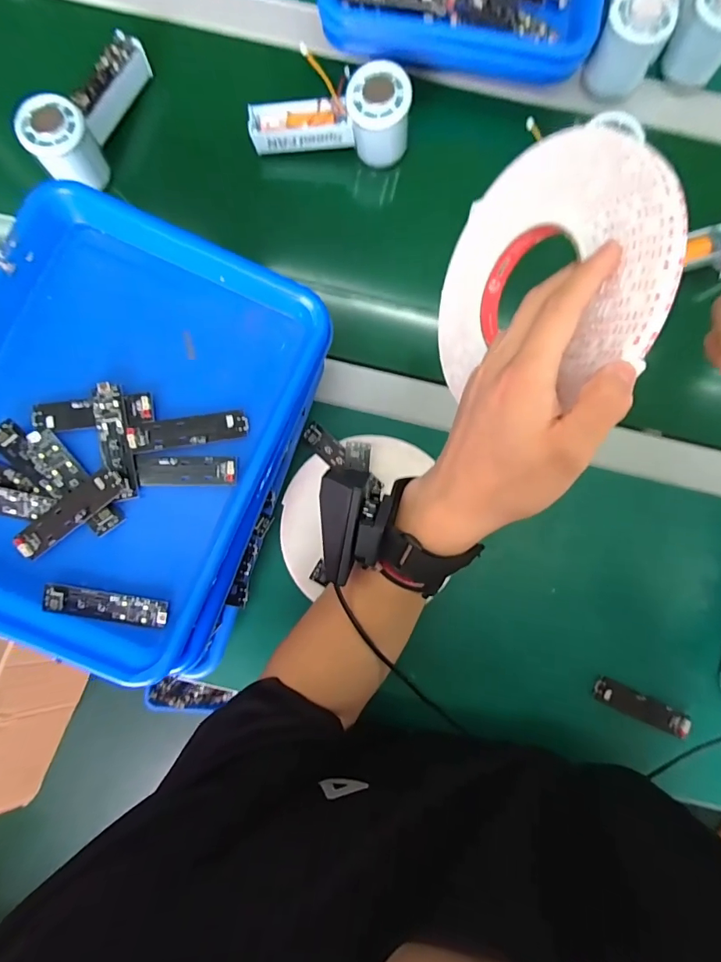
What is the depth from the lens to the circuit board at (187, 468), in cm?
36.5
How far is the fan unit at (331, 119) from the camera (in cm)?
43.5
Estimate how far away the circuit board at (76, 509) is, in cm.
34.6
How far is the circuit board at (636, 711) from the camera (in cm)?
44.1
